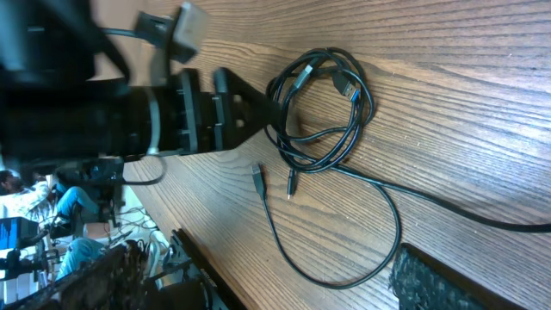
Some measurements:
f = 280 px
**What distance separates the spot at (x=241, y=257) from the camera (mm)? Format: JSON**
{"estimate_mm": 417}

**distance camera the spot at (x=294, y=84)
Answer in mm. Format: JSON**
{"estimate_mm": 332}

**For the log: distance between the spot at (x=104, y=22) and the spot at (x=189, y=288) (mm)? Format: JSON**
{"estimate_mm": 688}

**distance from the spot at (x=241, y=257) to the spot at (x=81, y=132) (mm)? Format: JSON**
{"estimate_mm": 297}

